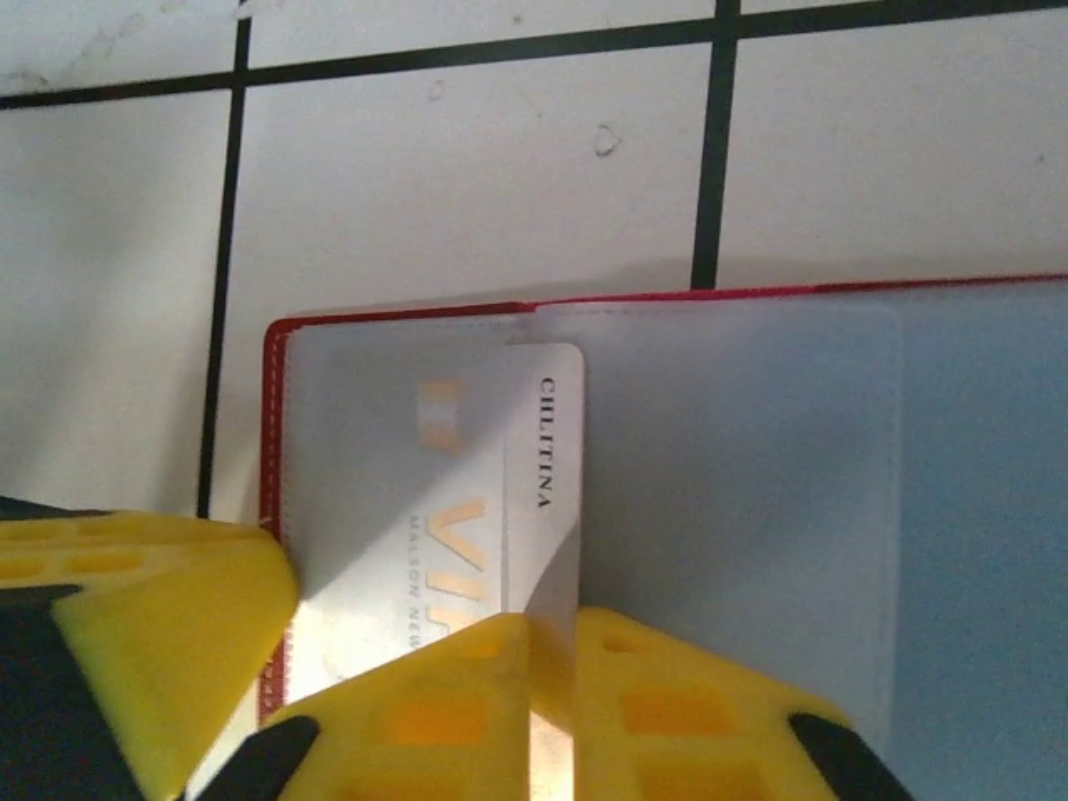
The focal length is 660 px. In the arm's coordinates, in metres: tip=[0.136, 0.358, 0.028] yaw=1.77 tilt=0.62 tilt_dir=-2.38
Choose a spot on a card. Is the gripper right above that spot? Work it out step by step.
Card: pixel (484, 484)
Going straight down, the gripper lands at: (578, 625)
Gap right in the picture ~ -0.014 m
Gap up in the picture ~ 0.022 m
Picture right, in the arm's axes = (cos(yaw), sin(yaw)) = (cos(1.77), sin(1.77)) = (-0.198, 0.980)
Picture up, in the arm's axes = (-sin(yaw), cos(yaw)) = (-0.980, -0.198)
Move = gap right * picture right + gap up * picture up = -0.014 * (-0.198, 0.980) + 0.022 * (-0.980, -0.198) = (-0.019, -0.018) m
Goal = tip + move = (0.136, 0.358) + (-0.019, -0.018) = (0.117, 0.340) m
Length of the move = sqrt((-0.019)**2 + (-0.018)**2) = 0.026 m
Lined up (within 0.02 m)? 0.026 >= 0.02, so no
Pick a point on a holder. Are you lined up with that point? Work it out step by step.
Holder: pixel (751, 468)
Going straight down, the gripper lands at: (578, 625)
Gap right in the picture ~ 0.027 m
Gap up in the picture ~ 0.025 m
Picture right, in the arm's axes = (cos(yaw), sin(yaw)) = (cos(1.77), sin(1.77)) = (-0.198, 0.980)
Picture up, in the arm's axes = (-sin(yaw), cos(yaw)) = (-0.980, -0.198)
Move = gap right * picture right + gap up * picture up = 0.027 * (-0.198, 0.980) + 0.025 * (-0.980, -0.198) = (-0.030, 0.022) m
Goal = tip + move = (0.136, 0.358) + (-0.030, 0.022) = (0.106, 0.380) m
Length of the move = sqrt((-0.030)**2 + 0.022**2) = 0.037 m
Lined up (within 0.02 m)? 0.037 >= 0.02, so no
